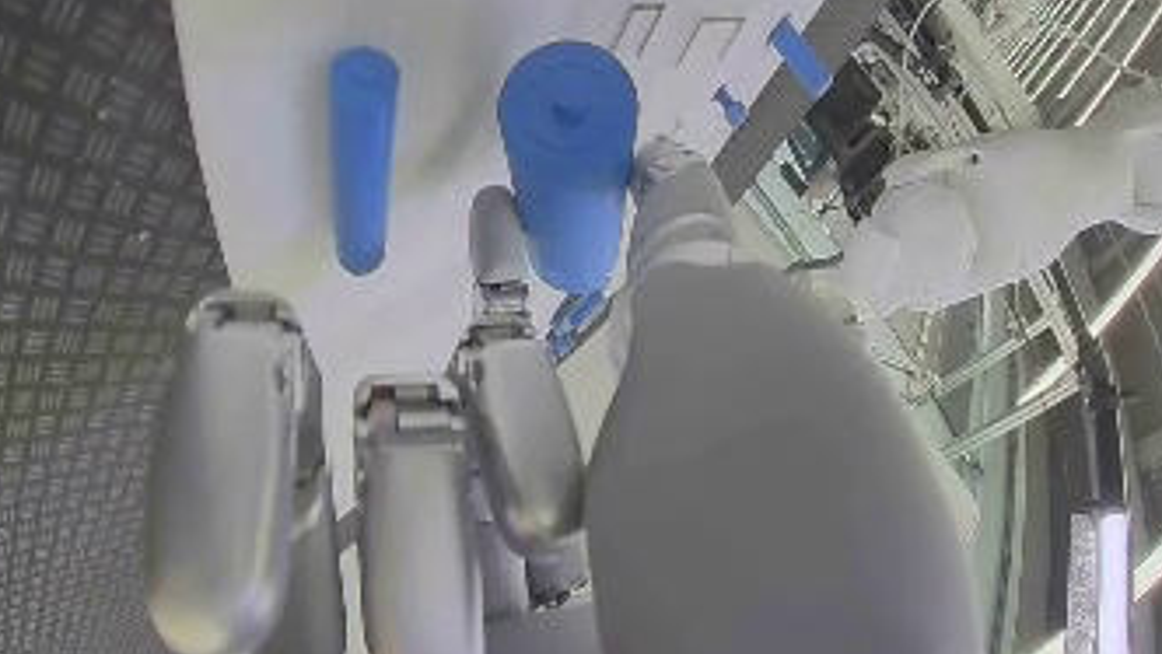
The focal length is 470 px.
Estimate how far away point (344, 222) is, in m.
0.103
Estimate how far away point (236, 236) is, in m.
0.094
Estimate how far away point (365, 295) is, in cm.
15.6
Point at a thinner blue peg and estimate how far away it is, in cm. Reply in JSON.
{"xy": [362, 148], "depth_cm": 8.8}
